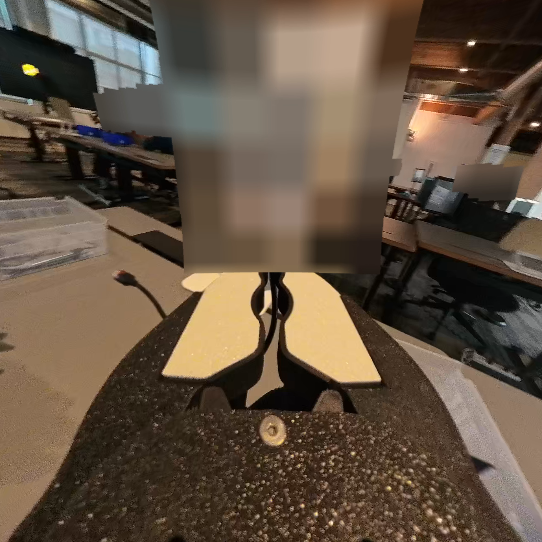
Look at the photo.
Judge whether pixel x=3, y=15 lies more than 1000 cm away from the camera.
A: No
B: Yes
A
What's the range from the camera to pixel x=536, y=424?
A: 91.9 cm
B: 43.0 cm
B
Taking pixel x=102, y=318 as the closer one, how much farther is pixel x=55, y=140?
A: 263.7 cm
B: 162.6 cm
A
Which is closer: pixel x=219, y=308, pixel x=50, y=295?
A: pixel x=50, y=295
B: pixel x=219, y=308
B
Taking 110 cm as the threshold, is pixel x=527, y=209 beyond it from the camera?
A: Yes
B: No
A
